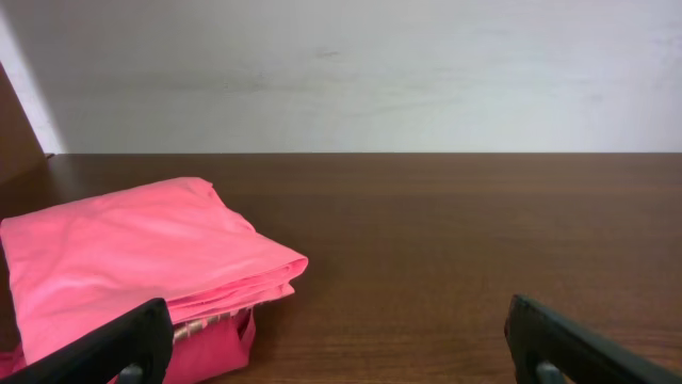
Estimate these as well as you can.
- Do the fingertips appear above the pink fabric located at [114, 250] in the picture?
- no
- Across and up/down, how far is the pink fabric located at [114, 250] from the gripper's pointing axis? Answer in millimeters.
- 177 millimeters to the left, 86 millimeters down
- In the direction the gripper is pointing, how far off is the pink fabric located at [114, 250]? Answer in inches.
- 5.9 inches
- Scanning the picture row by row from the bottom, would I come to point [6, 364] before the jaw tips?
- yes
